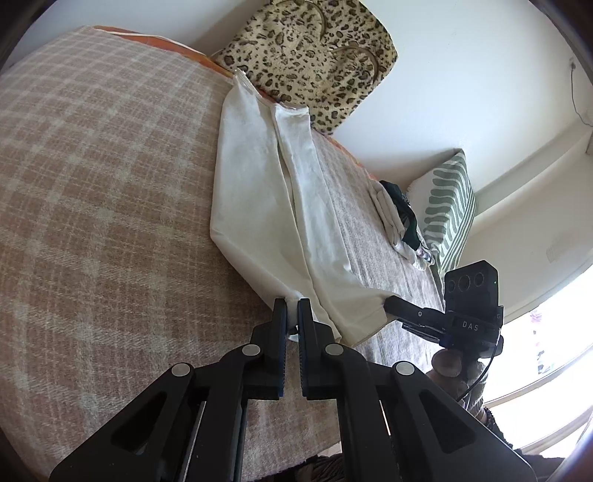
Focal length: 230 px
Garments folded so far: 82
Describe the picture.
A black gripper reaches toward a long white garment on a plaid-covered bed, with a second gripper device holding the cloth at the right and a leopard-print item and a striped pillow behind.
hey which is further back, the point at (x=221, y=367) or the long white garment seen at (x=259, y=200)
The long white garment seen at (x=259, y=200)
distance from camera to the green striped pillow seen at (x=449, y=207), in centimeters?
79.7 centimeters
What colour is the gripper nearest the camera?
The gripper nearest the camera is black.
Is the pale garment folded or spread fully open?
It is folded into a long, narrow shape.
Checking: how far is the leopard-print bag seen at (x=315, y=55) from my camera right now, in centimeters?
40.1 centimeters
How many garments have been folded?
So far, 82 garments have been folded.
